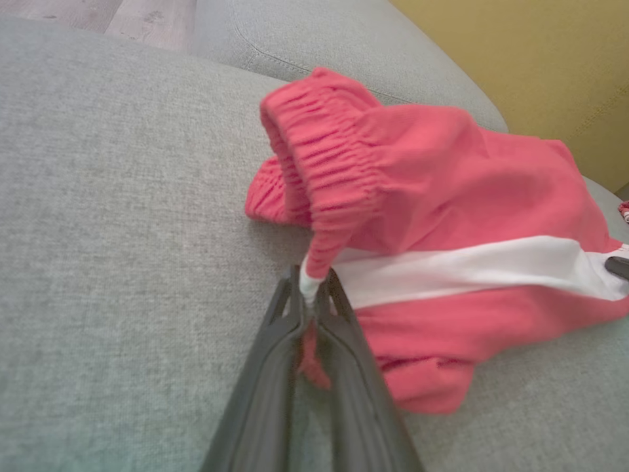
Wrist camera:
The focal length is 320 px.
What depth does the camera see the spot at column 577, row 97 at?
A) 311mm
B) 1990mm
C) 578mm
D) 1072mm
C
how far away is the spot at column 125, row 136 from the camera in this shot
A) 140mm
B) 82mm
A
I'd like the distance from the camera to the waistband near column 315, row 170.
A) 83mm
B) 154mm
A
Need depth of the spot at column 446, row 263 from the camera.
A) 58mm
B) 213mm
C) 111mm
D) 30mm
C
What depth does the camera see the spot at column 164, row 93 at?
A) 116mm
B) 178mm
B
